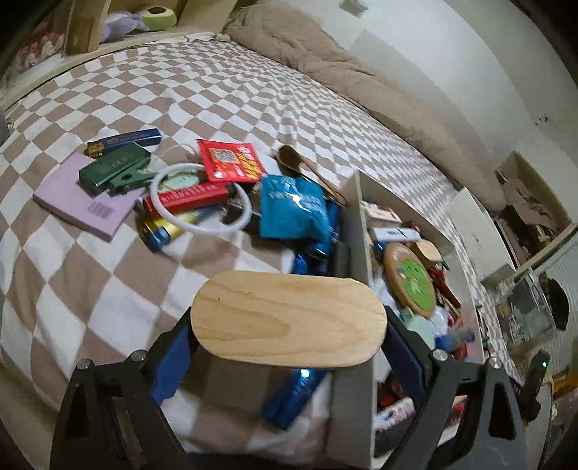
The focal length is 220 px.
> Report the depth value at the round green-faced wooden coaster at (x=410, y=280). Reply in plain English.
Maybe 20.7 cm.
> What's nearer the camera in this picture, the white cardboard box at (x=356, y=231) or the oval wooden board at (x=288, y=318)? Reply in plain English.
The oval wooden board is closer to the camera.
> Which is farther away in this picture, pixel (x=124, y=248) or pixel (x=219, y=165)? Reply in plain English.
The more distant is pixel (x=219, y=165).
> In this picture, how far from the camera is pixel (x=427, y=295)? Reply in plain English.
Estimated at 21.4 cm.
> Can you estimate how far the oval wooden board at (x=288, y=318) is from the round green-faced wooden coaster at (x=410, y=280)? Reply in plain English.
Somewhere around 17.9 cm.
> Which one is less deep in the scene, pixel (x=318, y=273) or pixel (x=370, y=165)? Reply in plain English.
That would be pixel (x=318, y=273).
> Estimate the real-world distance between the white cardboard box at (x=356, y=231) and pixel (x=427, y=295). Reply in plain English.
It's about 11.6 cm.
